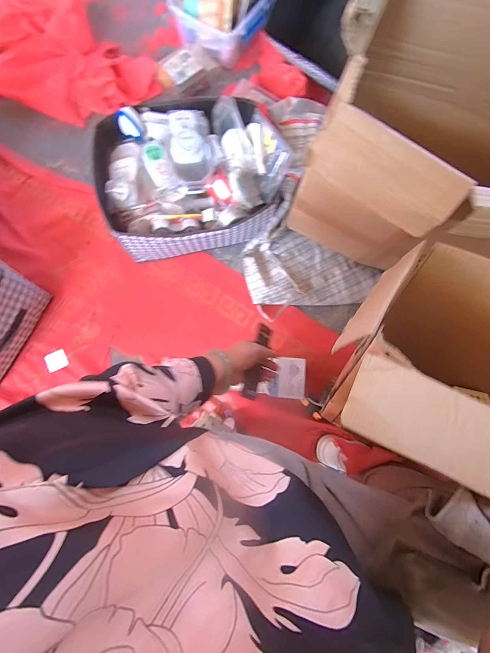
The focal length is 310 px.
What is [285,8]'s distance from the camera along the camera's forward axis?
858 millimetres

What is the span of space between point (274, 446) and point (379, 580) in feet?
0.605

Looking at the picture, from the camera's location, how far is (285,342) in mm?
857

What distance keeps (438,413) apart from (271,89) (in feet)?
3.424

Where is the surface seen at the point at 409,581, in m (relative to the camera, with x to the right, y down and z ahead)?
(0.177, 0.276, 0.330)

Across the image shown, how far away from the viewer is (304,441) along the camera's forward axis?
79.9cm

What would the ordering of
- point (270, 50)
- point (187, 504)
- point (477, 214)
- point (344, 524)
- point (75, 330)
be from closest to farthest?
point (187, 504) < point (344, 524) < point (477, 214) < point (75, 330) < point (270, 50)

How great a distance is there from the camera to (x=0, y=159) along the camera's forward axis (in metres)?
0.902

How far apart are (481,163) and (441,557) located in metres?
0.832

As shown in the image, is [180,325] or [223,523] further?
[180,325]

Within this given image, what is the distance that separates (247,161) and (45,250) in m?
0.611

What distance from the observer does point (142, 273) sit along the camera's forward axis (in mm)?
885

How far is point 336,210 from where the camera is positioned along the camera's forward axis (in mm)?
659

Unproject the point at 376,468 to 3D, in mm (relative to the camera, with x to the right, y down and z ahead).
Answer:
(245, 265, 573)

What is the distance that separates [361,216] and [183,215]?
1.336 ft

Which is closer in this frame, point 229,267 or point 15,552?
point 15,552

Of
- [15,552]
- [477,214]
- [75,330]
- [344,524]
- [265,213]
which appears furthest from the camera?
[75,330]

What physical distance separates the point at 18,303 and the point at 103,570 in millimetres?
804

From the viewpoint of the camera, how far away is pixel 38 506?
13.3cm

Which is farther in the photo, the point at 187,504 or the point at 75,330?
the point at 75,330

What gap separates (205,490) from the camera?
19.8cm

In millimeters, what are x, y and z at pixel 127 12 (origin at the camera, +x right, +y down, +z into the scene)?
(-389, -1040, 1013)

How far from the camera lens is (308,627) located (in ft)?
0.616
